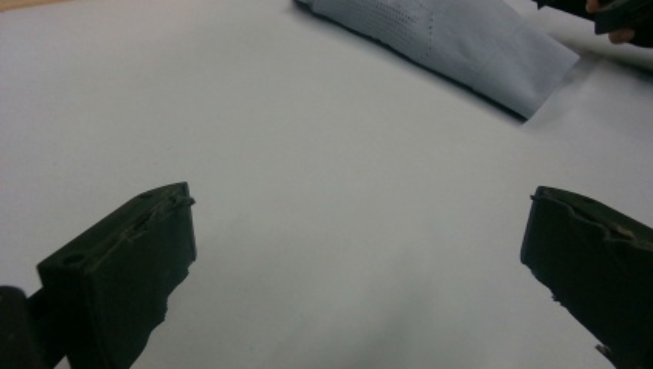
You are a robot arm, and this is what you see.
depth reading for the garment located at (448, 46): 29 centimeters
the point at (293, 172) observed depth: 20 centimeters
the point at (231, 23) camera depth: 33 centimeters
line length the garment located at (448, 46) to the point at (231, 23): 21 centimeters
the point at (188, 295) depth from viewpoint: 15 centimeters
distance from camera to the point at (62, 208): 17 centimeters
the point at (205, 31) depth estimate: 31 centimeters
